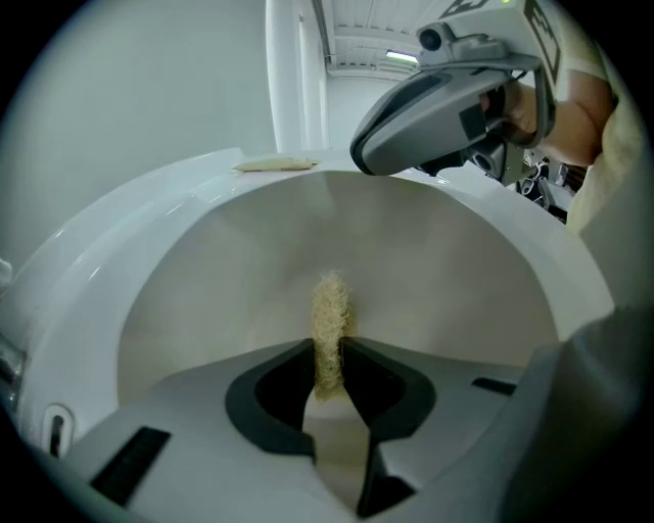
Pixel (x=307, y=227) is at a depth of 16.4 cm.
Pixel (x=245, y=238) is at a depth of 14.0 cm.
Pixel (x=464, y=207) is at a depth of 11.5 cm.
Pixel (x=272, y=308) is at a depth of 14.7 cm.
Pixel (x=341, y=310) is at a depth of 11.5 cm.
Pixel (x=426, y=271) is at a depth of 14.4 cm.
